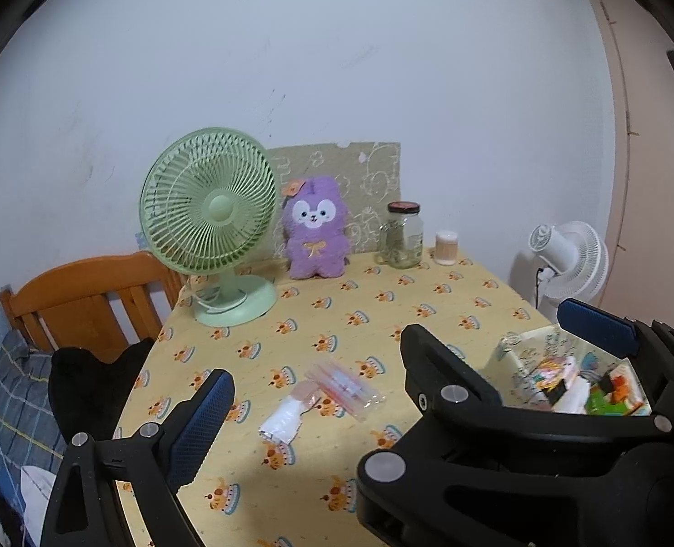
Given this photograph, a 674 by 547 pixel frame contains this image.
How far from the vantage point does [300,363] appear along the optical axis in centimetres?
37.4

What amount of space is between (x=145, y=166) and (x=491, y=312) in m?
0.813

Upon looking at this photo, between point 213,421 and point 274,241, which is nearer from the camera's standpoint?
point 213,421

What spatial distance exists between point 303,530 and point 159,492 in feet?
0.694

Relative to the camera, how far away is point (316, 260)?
0.584 meters

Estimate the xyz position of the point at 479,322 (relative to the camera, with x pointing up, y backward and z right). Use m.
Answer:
(-0.079, -0.421, 0.238)

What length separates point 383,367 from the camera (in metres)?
0.355

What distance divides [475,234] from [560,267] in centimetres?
29.4

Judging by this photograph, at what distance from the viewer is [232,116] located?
531 mm

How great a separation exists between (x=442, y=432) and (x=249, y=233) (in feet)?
1.321

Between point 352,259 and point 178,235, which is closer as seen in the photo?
point 178,235

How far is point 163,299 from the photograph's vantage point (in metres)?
0.662

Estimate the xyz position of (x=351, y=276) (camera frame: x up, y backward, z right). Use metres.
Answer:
(-0.006, -0.610, 0.032)

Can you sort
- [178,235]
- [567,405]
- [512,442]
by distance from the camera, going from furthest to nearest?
[178,235] → [567,405] → [512,442]

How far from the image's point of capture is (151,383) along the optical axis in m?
0.331

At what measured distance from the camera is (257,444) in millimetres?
255

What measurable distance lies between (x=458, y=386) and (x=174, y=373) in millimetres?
420

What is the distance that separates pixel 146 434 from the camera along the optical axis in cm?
6.3

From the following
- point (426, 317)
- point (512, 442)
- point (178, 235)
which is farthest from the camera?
point (426, 317)

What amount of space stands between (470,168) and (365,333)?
0.561m

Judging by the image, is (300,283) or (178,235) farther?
(300,283)

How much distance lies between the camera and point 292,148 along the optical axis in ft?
1.936

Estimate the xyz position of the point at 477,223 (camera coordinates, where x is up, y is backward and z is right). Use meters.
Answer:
(0.155, -0.746, 0.415)
